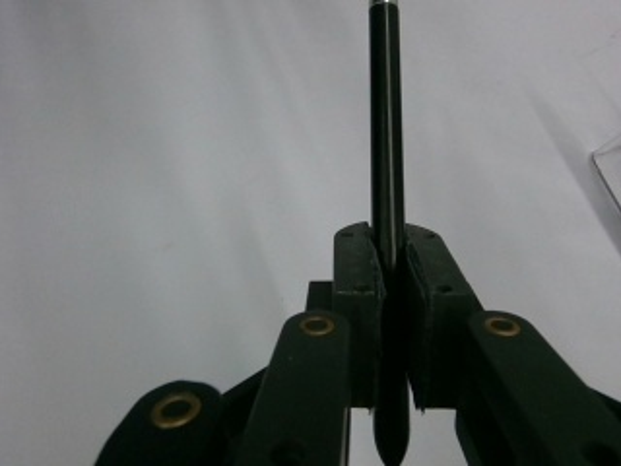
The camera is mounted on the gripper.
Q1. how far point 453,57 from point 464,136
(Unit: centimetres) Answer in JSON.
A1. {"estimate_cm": 6}

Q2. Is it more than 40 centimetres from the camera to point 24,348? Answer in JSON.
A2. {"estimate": false}

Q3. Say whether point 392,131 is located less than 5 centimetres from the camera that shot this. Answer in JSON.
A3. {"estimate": false}

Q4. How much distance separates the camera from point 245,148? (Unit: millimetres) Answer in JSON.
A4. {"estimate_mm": 204}

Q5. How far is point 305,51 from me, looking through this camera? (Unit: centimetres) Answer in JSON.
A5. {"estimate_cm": 23}

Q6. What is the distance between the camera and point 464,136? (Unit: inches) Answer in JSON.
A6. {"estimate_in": 9}

